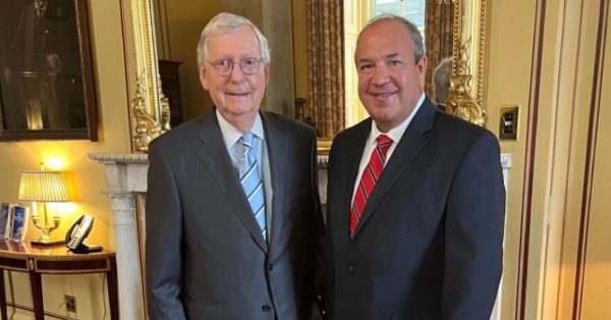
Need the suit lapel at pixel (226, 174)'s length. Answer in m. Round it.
0.39

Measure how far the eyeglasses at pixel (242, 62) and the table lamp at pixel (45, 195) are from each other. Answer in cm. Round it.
172

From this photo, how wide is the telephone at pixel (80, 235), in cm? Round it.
18

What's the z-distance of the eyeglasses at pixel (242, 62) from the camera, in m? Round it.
1.47

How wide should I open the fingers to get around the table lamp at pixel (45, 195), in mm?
237

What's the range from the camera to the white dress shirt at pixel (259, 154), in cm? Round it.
156

